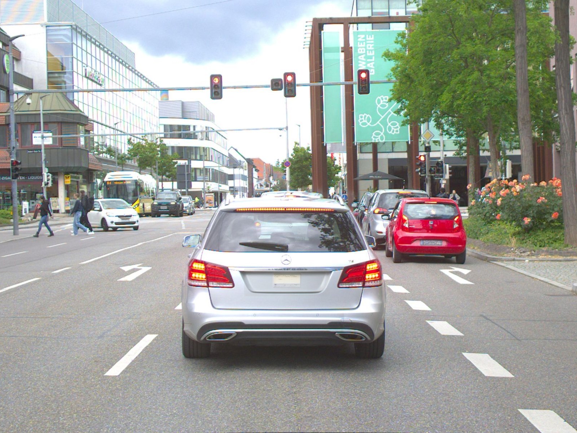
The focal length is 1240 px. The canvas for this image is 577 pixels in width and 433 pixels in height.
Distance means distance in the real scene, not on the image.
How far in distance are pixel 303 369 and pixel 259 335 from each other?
2.19 feet

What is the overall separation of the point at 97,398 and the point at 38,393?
1.66 feet

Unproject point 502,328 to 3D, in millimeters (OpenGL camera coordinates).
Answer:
(2454, -1276, -14130)

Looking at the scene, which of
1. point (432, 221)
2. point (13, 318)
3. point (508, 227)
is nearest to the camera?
point (13, 318)

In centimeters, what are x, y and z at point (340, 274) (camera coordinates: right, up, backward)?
(43, -47, -1020)

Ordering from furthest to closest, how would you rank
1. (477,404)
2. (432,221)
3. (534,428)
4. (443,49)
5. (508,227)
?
(443,49) > (508,227) > (432,221) > (477,404) > (534,428)

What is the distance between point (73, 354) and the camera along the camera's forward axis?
38.0 ft

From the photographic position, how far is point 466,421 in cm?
837

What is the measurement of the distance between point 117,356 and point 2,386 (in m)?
1.72

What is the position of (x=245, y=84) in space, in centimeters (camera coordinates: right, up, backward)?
(-180, 548, -5154)

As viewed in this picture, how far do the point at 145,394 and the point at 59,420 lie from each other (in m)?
1.11

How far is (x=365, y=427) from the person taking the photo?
804 centimetres

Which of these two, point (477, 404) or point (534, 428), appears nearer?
point (534, 428)

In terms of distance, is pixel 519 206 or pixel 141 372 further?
pixel 519 206

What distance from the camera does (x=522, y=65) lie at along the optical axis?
133 ft

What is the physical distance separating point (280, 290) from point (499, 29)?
102 feet

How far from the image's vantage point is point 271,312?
10.2 metres

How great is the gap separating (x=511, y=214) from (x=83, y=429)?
24.7 metres

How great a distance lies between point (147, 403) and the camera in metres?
9.07

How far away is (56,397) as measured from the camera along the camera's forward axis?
9051mm

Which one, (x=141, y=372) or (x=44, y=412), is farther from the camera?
(x=141, y=372)

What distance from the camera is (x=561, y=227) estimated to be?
31.3m

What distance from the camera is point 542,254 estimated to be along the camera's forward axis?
2755 cm
